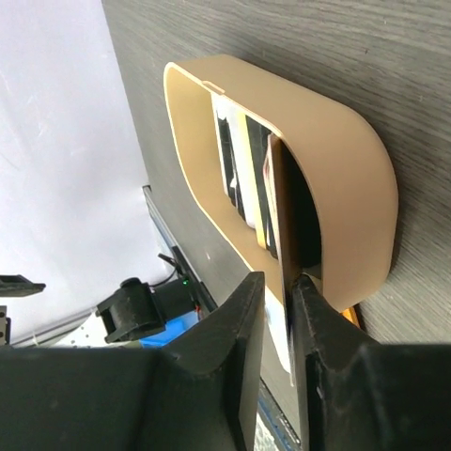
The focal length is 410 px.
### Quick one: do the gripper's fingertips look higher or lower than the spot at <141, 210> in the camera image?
lower

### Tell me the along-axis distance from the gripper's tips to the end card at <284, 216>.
1.0 centimeters

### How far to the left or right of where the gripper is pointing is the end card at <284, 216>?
right by 0.3 centimeters

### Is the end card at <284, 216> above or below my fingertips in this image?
above

